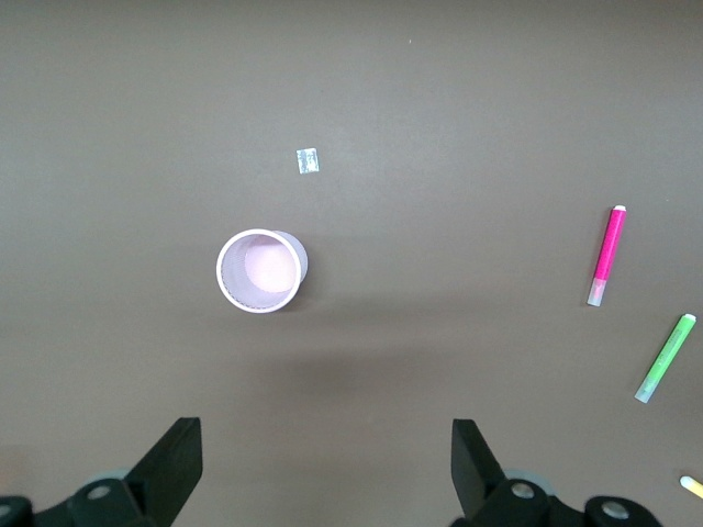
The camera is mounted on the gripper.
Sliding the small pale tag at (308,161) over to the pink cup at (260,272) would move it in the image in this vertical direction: down.
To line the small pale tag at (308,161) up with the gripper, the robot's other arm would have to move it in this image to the right.
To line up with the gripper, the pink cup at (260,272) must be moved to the right in this image.
